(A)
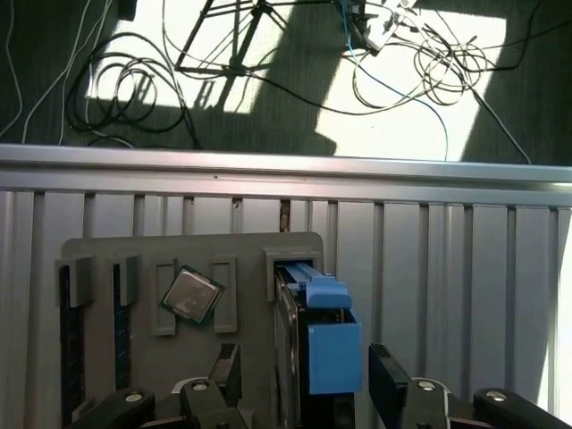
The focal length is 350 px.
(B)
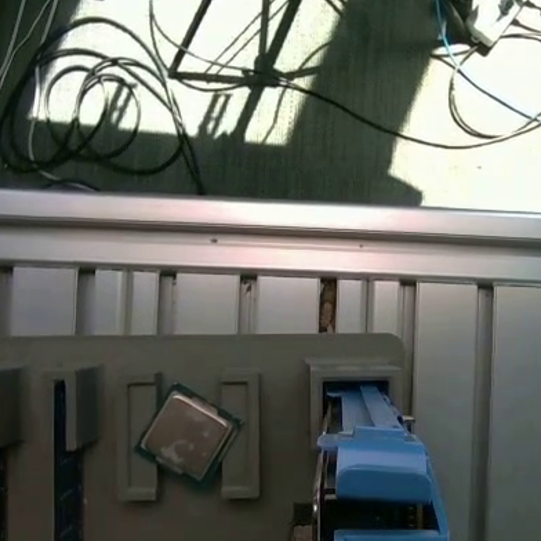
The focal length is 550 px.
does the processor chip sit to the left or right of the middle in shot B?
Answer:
left
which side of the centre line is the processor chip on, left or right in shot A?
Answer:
left
